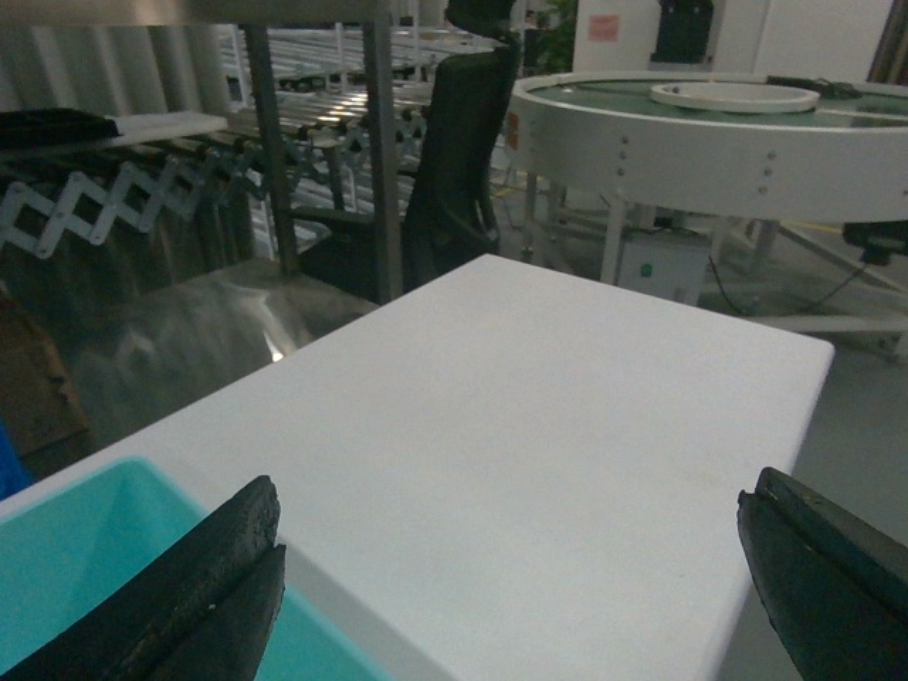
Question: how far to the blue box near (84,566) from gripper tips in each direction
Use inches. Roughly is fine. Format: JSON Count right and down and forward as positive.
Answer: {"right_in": -9, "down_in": 8, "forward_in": 6}

